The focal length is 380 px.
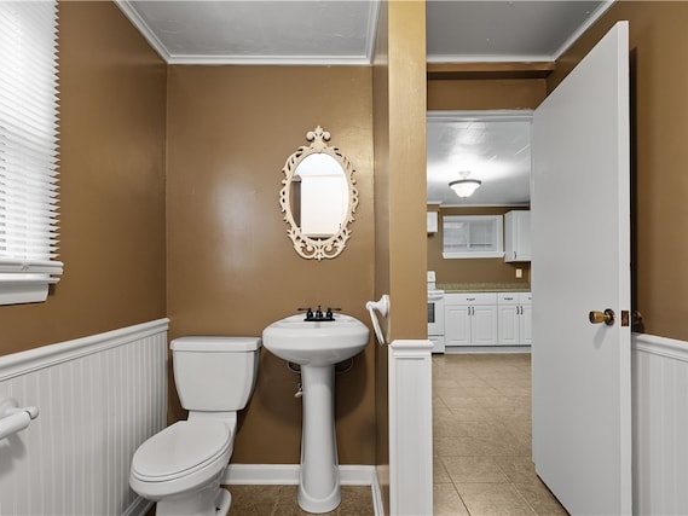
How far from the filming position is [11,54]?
1120mm

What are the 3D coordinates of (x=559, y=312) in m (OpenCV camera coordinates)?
(1.04, 0.26, 1.86)

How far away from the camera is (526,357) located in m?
5.31

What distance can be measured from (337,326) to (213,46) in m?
1.63

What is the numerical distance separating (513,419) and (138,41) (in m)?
3.49

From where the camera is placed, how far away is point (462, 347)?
18.4 ft

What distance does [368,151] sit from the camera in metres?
2.19

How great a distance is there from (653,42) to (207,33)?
1941mm

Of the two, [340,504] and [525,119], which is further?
[525,119]

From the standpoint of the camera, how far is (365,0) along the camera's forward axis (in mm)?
1697

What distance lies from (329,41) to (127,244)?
4.70 feet

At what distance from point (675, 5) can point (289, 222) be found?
5.95 ft

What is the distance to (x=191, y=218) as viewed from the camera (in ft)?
7.15

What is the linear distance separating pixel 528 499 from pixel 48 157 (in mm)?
2567

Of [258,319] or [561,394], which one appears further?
[258,319]

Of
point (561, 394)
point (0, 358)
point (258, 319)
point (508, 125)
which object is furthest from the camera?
point (508, 125)

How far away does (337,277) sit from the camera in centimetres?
220

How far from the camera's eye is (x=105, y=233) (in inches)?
62.5

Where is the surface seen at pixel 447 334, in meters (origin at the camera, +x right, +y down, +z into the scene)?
(1.49, 1.09, 5.54)

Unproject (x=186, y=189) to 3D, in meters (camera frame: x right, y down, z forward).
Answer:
(-0.89, -0.39, 2.18)

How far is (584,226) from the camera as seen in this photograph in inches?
64.7

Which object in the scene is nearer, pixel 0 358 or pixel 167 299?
pixel 0 358

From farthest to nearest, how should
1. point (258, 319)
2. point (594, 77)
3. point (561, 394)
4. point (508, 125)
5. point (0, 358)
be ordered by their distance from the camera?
point (508, 125), point (258, 319), point (561, 394), point (594, 77), point (0, 358)
